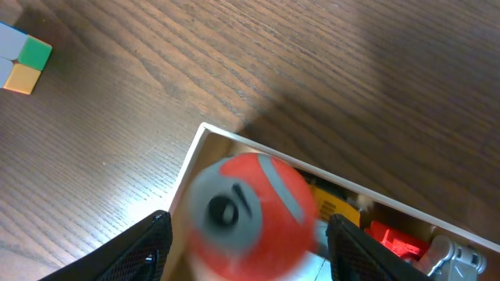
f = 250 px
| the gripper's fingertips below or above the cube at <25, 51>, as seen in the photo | Below. |
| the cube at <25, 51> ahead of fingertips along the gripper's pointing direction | 0.149 meters. |
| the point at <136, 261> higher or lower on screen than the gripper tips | Lower. |
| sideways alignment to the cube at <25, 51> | Left: 0.187 meters. |
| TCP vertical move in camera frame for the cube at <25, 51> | Up. |
